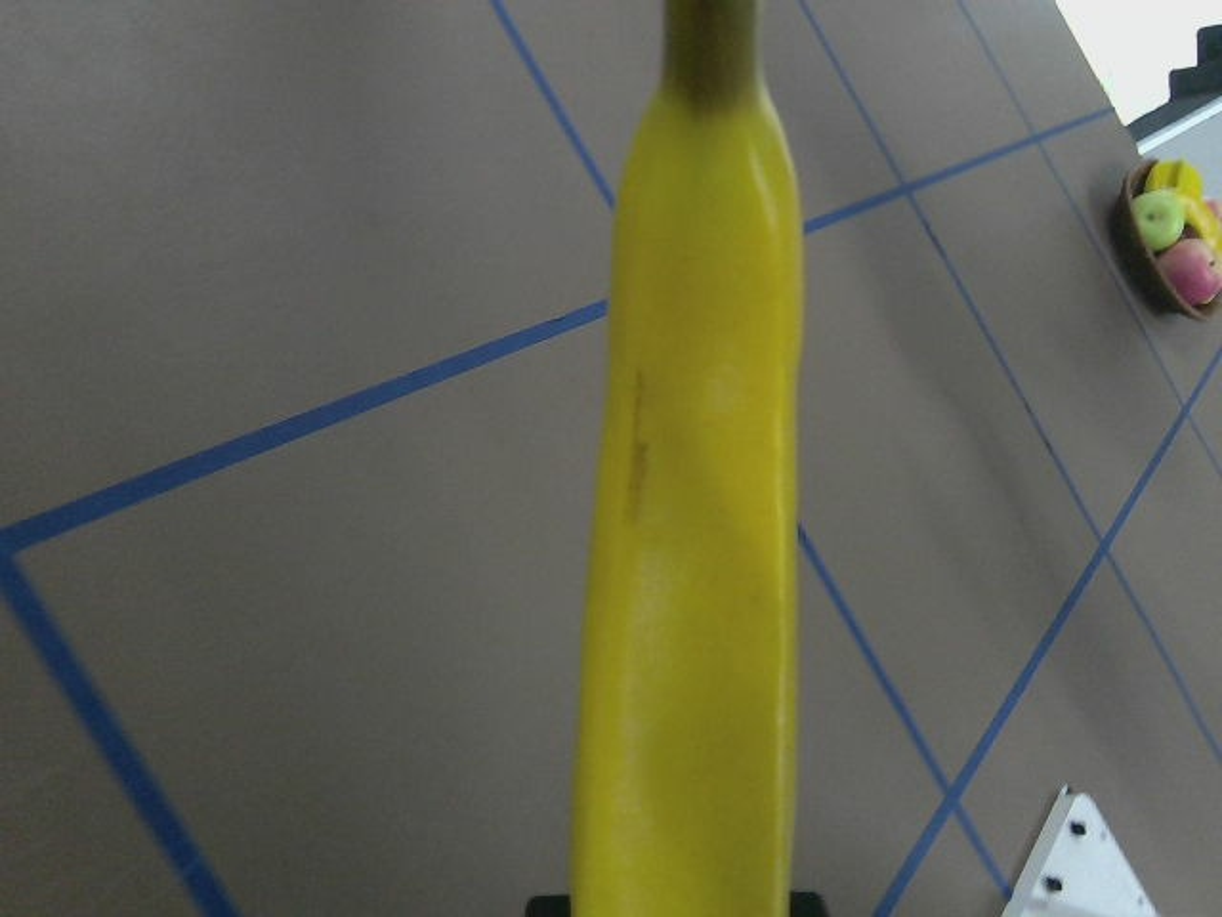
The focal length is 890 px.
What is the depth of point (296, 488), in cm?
39.2
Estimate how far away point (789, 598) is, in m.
0.126
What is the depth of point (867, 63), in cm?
88.2
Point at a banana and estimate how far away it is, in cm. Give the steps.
Pixel: (690, 667)
Endpoints: (603, 455), (793, 464)
Apparent span = √((793 - 603)² + (464 - 455)²) = 190 px
Real span ≈ 2.8 cm
Distance = focal length × real span / apparent span = 890 × 2.8 / 190 = 13.1 cm
